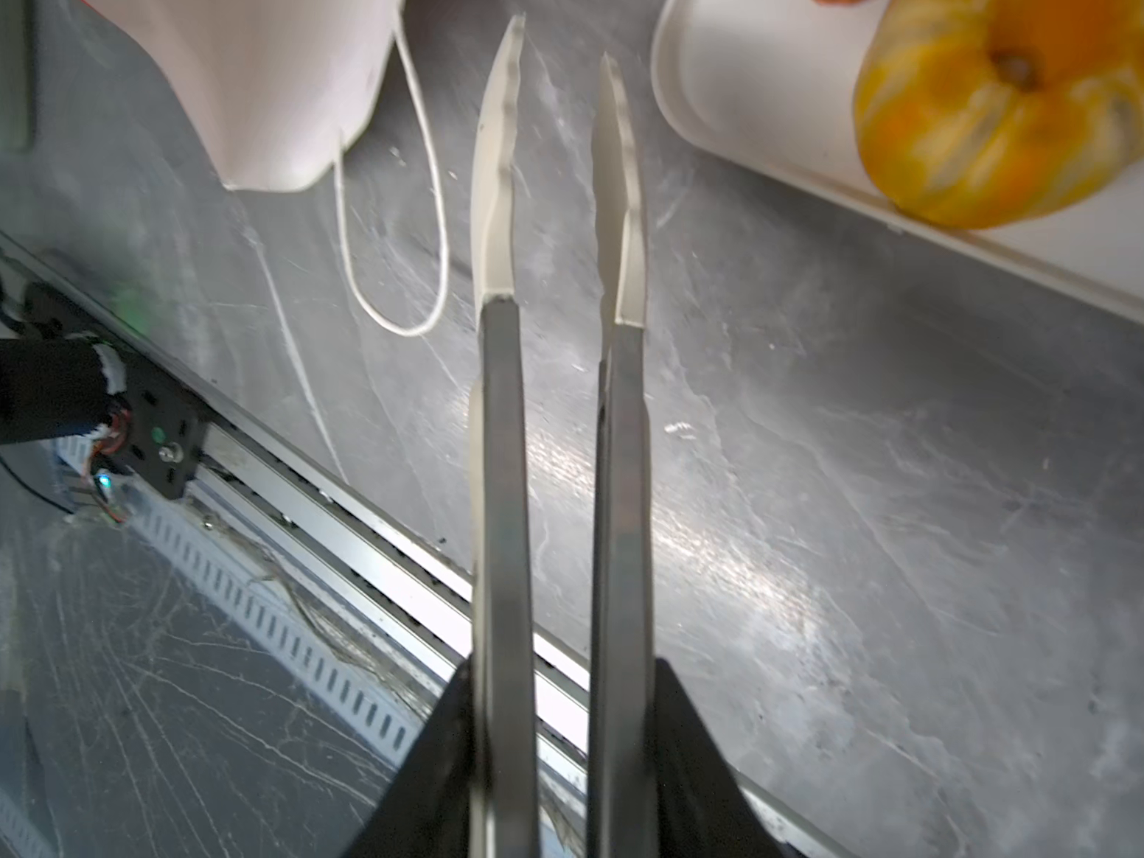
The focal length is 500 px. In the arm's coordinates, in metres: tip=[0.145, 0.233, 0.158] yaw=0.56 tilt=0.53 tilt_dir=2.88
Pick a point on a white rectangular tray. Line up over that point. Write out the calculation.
White rectangular tray: pixel (741, 88)
Where the gripper would land: (555, 684)
Error right in the picture ≈ 0.025 m
Error up in the picture ≈ 0.162 m
Picture right, in the arm's axes = (cos(yaw), sin(yaw)) = (cos(0.56), sin(0.56)) = (0.847, 0.531)
Picture up, in the arm's axes = (-sin(yaw), cos(yaw)) = (-0.531, 0.847)
Move = error right × picture right + error up × picture up = 0.025 × (0.847, 0.531) + 0.162 × (-0.531, 0.847) = (-0.065, 0.150) m
New position = tip + move = (0.145, 0.233) + (-0.065, 0.150) = (0.080, 0.383) m
Distance to move = √((-0.065)² + 0.150²) = 0.163 m
Already lined up (within 0.02 m)? 0.163 ≥ 0.02, so no
